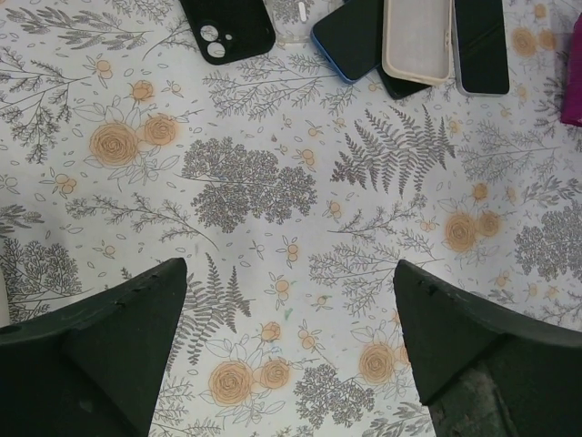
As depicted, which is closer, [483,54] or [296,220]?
[296,220]

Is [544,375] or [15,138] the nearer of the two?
[544,375]

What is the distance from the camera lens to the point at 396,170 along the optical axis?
0.383 m

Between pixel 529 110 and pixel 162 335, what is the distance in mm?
499

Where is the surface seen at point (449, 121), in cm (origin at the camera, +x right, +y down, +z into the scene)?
(18.2, -11.6, 40.6)

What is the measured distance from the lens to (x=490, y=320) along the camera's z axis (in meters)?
0.083

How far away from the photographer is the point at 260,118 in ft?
1.142

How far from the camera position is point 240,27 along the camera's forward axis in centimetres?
34.5

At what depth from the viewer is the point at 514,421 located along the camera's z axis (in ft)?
0.233

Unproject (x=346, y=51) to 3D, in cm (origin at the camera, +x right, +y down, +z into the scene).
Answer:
(5.5, -17.3, 35.8)

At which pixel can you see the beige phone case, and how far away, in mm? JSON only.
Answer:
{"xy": [418, 38], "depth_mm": 374}

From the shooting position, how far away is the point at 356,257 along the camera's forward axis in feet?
1.191

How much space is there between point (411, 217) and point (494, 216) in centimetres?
11.1

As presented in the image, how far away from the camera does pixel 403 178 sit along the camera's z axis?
38.4 cm

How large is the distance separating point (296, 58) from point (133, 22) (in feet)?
0.514

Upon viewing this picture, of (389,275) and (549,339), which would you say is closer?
(549,339)

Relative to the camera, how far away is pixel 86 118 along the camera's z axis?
30.8 cm

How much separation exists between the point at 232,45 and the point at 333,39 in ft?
0.332
